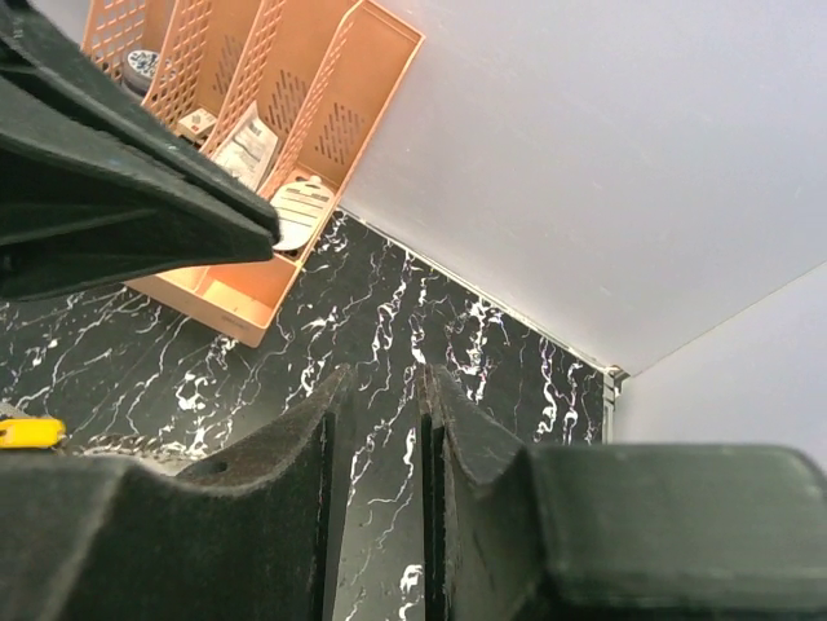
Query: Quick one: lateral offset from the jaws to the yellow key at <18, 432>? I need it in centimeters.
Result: From here, 32.0 cm to the left.
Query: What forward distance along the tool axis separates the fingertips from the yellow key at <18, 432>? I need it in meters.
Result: I'd say 0.115 m.
